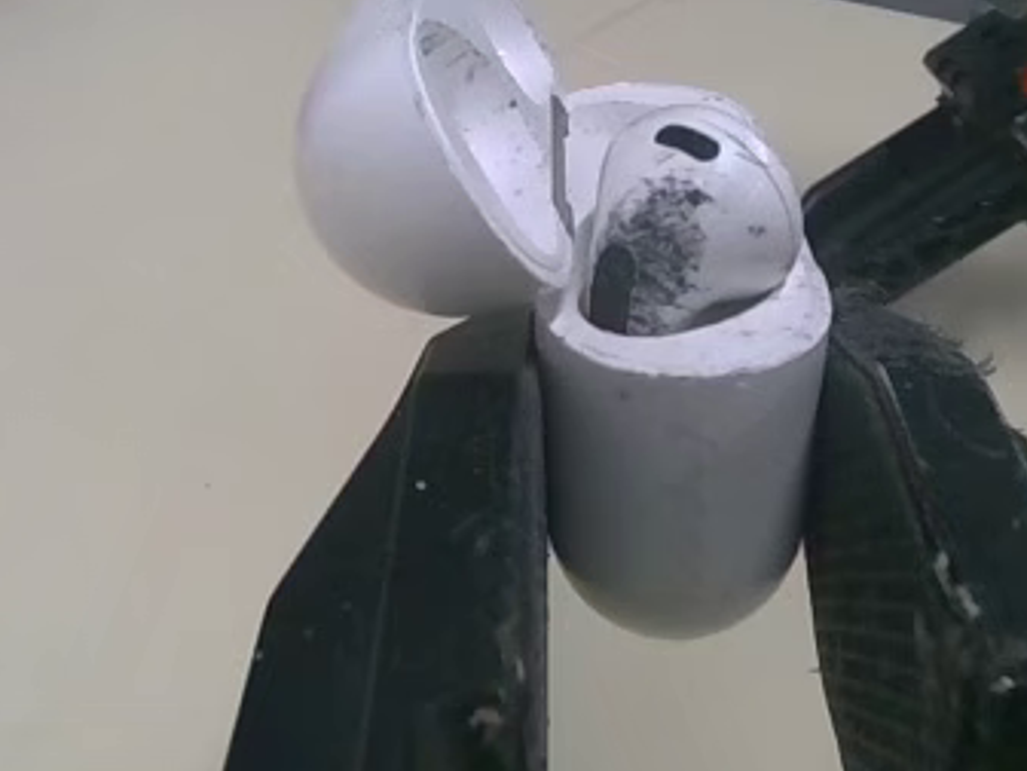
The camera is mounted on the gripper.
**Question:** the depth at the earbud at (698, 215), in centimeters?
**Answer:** 8.0

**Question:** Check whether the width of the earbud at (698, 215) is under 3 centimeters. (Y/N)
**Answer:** Y

